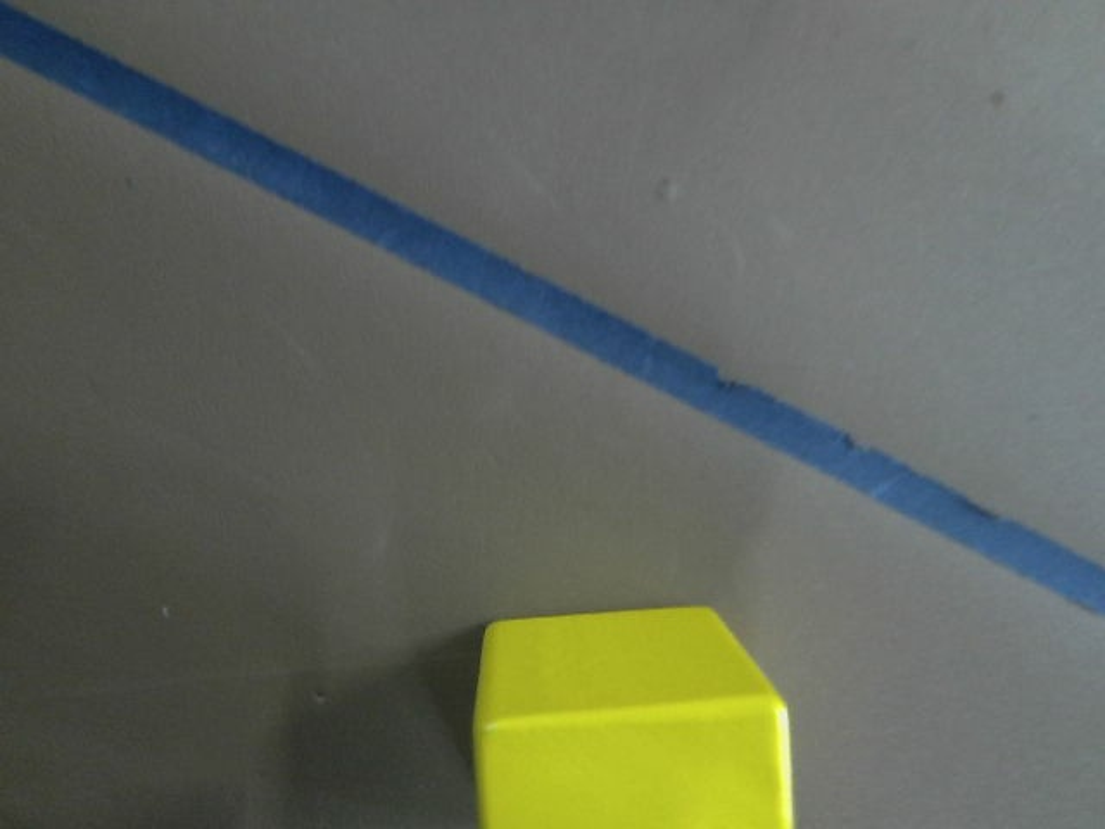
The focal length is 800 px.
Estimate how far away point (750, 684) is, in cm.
13.2
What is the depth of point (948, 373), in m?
0.172
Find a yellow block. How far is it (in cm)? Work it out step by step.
Position in the image: (634, 717)
Opposite edges: (475, 718), (786, 718)
Size in pixels = 786 − 475 = 311 px
True size ≈ 4.9 cm
Distance = focal length × true size / size in pixels = 800 × 4.9 / 311 = 12.6 cm
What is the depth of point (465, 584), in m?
0.173
